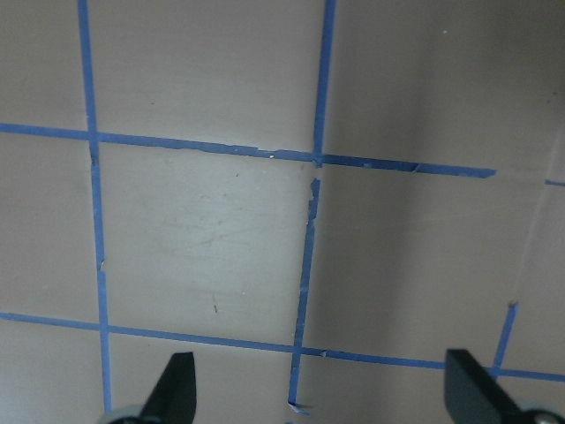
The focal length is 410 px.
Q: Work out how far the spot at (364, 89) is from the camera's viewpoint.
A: 467 mm
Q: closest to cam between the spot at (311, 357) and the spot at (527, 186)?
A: The spot at (527, 186)
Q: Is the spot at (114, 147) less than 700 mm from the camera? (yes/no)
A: Yes
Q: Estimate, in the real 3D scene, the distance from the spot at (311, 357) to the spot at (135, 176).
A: 332 mm
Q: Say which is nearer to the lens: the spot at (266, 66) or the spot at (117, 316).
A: The spot at (266, 66)
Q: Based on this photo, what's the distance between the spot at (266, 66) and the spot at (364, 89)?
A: 114 mm
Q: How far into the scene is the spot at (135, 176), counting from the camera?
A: 506 mm
